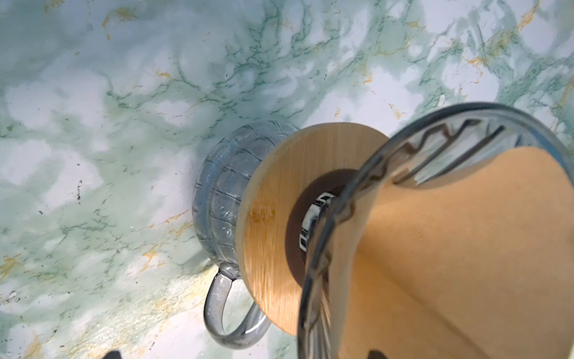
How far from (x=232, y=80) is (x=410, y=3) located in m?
0.169

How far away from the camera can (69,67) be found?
0.629 feet

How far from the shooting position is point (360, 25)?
0.920 feet

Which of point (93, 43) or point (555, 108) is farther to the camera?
point (555, 108)

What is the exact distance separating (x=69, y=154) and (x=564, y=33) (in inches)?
19.00

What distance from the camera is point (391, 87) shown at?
0.302m

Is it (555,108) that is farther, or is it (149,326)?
(555,108)

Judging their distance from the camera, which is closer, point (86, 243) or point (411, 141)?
point (411, 141)

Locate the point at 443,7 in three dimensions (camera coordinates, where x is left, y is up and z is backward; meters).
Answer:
(-0.134, 0.141, -0.315)

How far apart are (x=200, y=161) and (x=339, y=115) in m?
0.119

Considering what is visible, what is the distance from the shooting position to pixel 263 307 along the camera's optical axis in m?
0.152

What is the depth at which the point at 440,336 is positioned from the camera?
143 mm

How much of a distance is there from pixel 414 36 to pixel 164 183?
238 millimetres

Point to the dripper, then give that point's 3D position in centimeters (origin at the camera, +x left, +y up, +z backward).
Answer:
[282,236], at (0.3, -2.3, -15.2)

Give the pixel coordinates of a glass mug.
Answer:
(219,204)

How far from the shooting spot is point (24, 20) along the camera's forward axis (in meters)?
0.178

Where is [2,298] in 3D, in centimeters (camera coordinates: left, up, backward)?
(18.1, -7.1, -19.2)

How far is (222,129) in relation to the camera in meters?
0.241

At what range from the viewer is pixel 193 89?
22.8 cm
